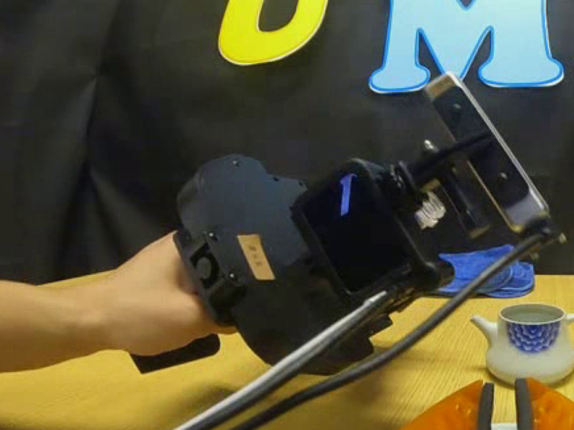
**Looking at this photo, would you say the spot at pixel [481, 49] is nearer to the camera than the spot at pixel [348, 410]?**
no

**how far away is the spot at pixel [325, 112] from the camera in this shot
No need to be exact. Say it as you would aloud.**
seventy-nine centimetres

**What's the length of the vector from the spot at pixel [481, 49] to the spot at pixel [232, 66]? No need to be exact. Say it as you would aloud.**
fifty-three centimetres

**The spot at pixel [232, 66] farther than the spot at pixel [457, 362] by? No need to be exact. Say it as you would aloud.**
fifty-two centimetres

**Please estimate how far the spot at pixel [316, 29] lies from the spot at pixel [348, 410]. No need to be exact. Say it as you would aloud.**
seventy-five centimetres

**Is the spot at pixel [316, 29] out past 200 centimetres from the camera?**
no

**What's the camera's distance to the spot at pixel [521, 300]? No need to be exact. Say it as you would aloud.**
fifty-two centimetres

